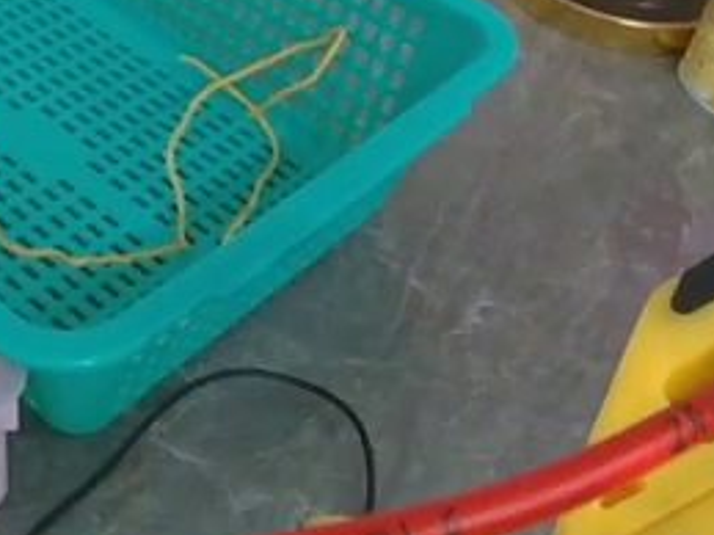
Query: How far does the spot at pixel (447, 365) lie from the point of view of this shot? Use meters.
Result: 0.465 m
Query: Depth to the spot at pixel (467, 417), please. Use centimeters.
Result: 44.8 cm
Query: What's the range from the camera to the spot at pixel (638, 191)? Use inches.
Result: 22.0 in
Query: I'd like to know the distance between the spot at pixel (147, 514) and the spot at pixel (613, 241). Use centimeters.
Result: 26.2 cm
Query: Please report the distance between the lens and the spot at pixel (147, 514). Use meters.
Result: 0.396 m
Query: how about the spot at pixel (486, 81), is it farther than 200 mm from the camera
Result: yes
